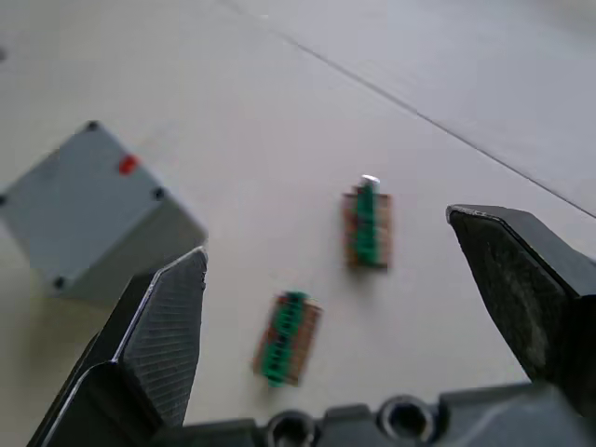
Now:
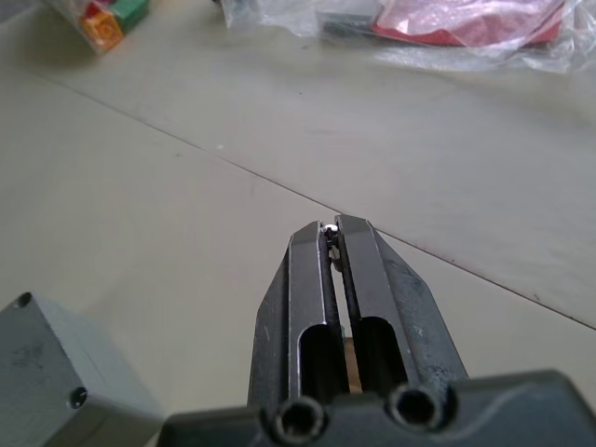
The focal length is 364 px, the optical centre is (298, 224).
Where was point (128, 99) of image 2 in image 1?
out of view
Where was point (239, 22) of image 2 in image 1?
out of view
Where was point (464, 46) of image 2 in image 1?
out of view
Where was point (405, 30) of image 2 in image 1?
out of view
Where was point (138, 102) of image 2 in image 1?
out of view
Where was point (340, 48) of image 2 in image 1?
out of view
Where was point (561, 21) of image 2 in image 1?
out of view
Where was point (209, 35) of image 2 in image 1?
out of view
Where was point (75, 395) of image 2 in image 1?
moved
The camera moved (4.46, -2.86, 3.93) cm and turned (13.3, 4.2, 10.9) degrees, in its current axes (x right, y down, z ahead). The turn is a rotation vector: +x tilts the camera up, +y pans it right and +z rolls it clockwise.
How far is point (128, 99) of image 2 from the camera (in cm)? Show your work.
Same point in image 1: out of view, so can't triangulate
Depth: about 32.2 cm
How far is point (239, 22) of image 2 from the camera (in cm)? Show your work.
Same point in image 1: out of view, so can't triangulate
Depth: about 37.5 cm
